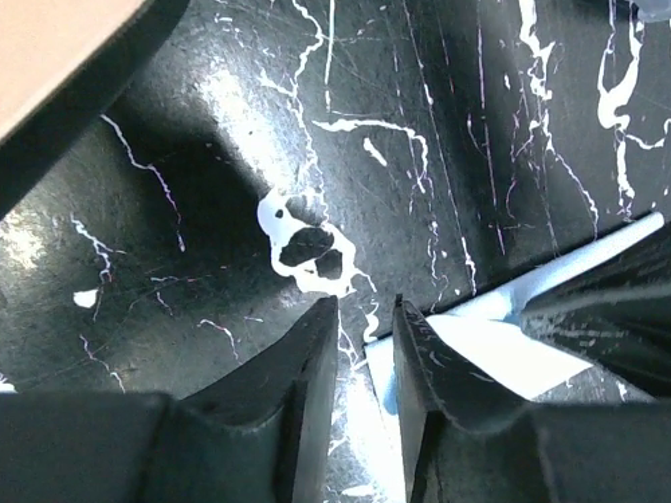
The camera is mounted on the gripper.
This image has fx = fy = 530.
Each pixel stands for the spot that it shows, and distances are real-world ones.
The Euclidean distance from the point at 278,408 to the point at 277,40 measures 10.3 cm.
In this photo, of the point at 23,148 and the point at 199,322, the more distant one is the point at 199,322.
From where the picture was taken, the point at 70,65 is about 8.4 cm away.
Measured in 3D, the distance from the point at 23,148 to the point at 489,66 is 13.4 cm.
Looking at the point at 278,408 and the point at 489,66, the camera sits closer to the point at 278,408.
